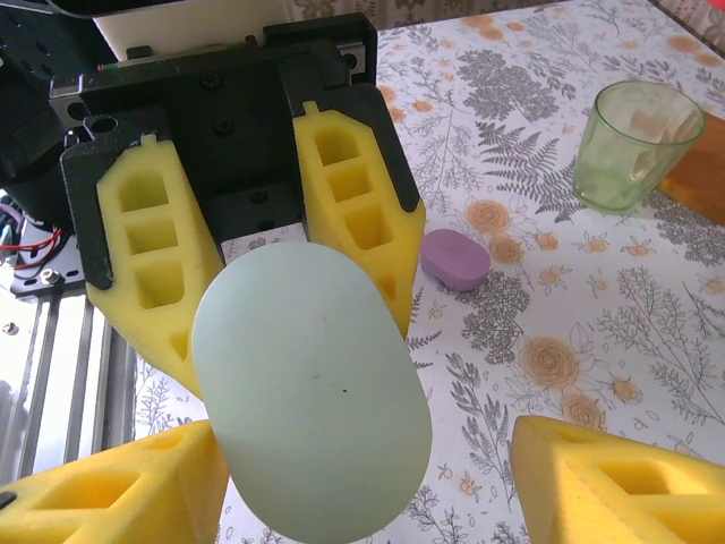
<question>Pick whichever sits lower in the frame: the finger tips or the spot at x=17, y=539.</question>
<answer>the spot at x=17, y=539</answer>
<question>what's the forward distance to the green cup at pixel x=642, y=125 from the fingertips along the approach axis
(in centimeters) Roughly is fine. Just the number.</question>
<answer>33</answer>
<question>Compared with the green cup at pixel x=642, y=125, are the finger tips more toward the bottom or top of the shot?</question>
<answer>bottom</answer>
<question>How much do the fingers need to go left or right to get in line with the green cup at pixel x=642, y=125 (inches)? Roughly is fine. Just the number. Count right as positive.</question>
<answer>10</answer>
